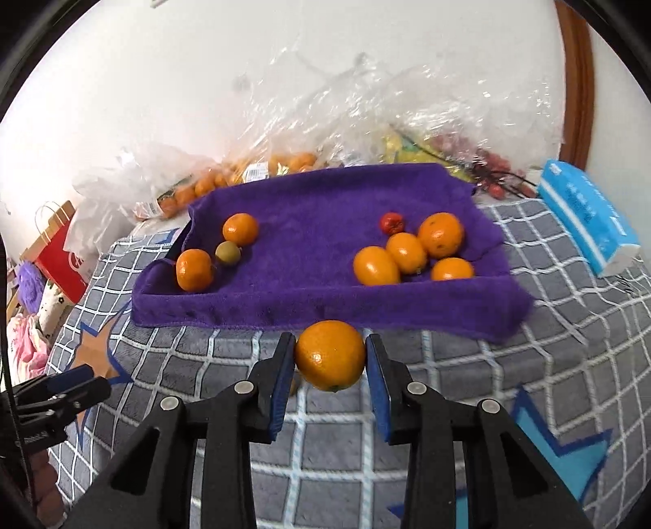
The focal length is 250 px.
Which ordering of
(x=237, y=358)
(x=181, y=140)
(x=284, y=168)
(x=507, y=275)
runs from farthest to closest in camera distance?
(x=181, y=140)
(x=284, y=168)
(x=237, y=358)
(x=507, y=275)

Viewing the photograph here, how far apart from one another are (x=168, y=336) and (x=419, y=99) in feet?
1.33

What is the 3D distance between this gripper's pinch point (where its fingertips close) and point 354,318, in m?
0.05

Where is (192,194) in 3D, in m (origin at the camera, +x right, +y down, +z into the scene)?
(-0.253, -0.152, 0.392)

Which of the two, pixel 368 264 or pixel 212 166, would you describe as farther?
pixel 212 166

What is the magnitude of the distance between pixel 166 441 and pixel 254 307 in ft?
0.43

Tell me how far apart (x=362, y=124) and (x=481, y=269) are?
0.888 ft

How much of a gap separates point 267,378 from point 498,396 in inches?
5.49

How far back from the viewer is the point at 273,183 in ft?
1.04

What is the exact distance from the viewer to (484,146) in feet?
0.88

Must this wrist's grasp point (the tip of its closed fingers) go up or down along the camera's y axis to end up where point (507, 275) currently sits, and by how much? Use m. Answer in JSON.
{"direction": "up", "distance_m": 0.038}

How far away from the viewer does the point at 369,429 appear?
5.14 inches

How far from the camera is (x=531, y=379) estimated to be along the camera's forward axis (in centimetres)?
11.5

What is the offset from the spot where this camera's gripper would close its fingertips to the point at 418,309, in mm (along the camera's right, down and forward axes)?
(58, -15, 32)

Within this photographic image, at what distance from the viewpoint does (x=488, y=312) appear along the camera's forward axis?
5.83 inches

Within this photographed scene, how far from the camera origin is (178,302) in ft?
0.61

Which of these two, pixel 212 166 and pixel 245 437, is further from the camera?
pixel 212 166

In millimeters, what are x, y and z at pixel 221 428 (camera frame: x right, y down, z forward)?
(-31, 42, 56)

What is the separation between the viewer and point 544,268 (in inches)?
7.18

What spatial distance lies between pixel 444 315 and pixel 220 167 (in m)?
0.45

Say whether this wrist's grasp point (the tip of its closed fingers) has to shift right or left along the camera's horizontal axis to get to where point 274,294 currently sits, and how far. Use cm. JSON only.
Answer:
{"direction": "left", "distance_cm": 4.0}

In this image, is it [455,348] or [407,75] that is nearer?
[455,348]

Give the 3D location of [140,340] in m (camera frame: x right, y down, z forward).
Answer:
(-0.194, 0.065, 0.197)

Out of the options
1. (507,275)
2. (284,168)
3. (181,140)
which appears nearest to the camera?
(507,275)

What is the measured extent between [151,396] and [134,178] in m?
0.30

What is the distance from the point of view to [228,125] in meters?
0.39

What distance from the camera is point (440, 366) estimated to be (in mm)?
147
